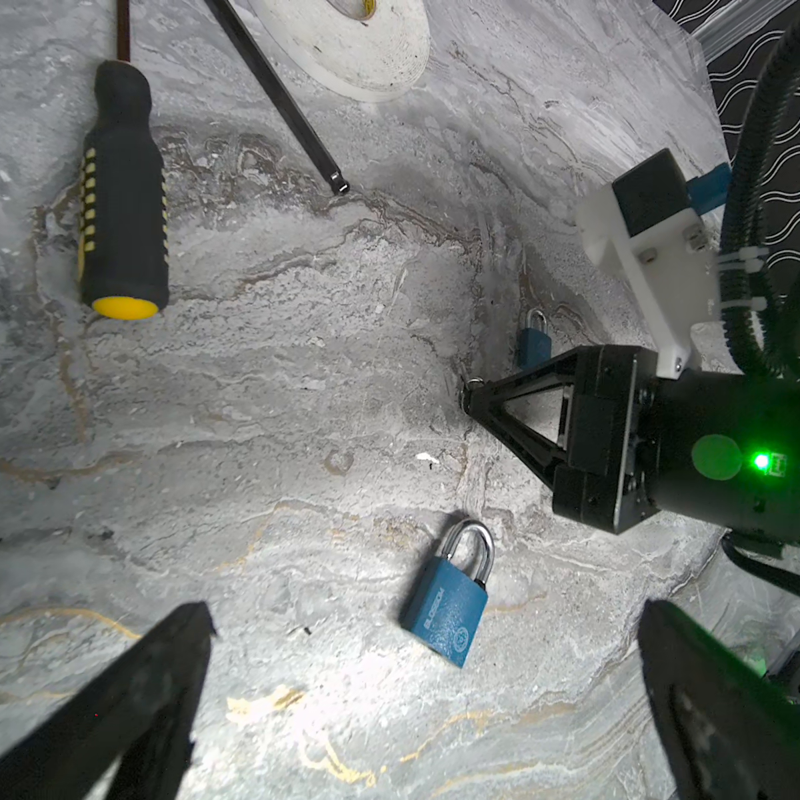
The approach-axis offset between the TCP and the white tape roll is 24.0cm.
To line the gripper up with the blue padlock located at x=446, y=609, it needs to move 1.0cm right.
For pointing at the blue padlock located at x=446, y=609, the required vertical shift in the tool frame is down.
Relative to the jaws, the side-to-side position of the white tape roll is 3.6cm left.
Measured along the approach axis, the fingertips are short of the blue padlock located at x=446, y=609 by 8.1cm.
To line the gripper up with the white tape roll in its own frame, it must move 13.0cm up.
